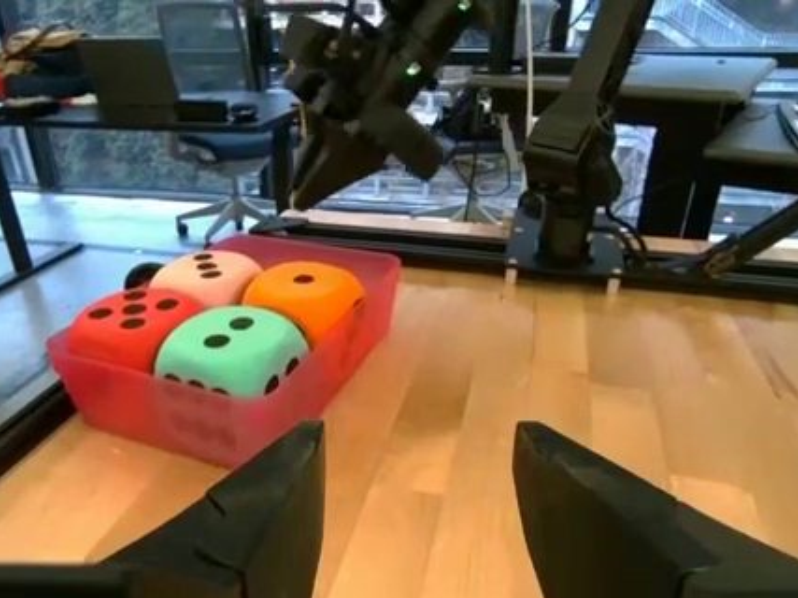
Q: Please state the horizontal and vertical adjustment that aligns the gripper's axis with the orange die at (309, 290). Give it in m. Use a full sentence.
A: The alignment correction needed for the orange die at (309, 290) in the gripper frame is 0.050 metres to the left and 0.068 metres down.
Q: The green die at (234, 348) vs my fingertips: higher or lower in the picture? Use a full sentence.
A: The green die at (234, 348) is higher in the picture.
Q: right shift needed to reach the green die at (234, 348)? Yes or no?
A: no
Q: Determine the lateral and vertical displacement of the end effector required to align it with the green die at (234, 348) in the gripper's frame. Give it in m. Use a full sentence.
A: In the end effector's frame, pointing the fingers straight at the green die at (234, 348) calls for a shift of 0.090 metres to the left and 0.081 metres down.
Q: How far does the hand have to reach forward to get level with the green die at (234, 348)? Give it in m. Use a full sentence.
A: Ignoring sideways offset, the green die at (234, 348) is ahead of the fingertips along the gripper's pointing direction by 0.264 metres.
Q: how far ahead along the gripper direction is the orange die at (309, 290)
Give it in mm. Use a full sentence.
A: Counting only the direction the gripper points, the orange die at (309, 290) is ahead of the jaw tips by 359 millimetres.
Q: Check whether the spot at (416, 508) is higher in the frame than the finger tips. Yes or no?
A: No.
